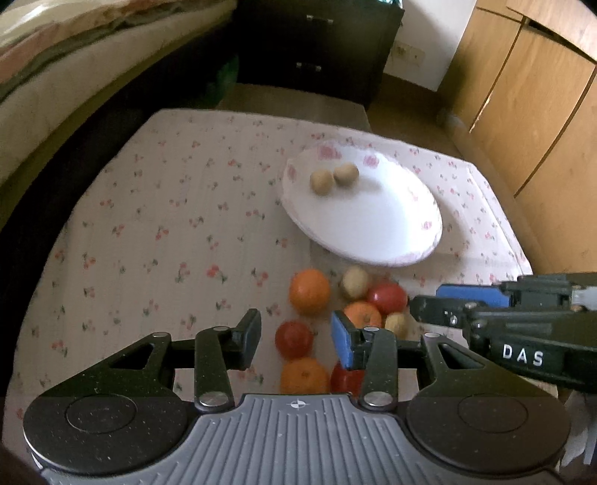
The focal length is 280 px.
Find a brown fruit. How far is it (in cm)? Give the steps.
Location: (354, 281)
Edge pixels: (344, 294), (366, 272)
Apparent size = sqrt((366 - 344)**2 + (294 - 272)**2) = 31 px
True size ~ 2.6 cm
Distance from the camera = focal length * true size / apparent size = 280 * 2.6 / 31 = 23.5 cm
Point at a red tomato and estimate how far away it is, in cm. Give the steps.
Location: (293, 339)
Edge pixels: (275, 345), (314, 334)
Apparent size = sqrt((314 - 275)**2 + (345 - 334)**2) = 41 px
True size ~ 3.0 cm
Distance from the camera = focal length * true size / apparent size = 280 * 3.0 / 41 = 20.5 cm
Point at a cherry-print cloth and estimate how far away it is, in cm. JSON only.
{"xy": [156, 231], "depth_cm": 24.0}
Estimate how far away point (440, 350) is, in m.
0.08
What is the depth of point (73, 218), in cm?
21.4
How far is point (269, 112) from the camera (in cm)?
43.1
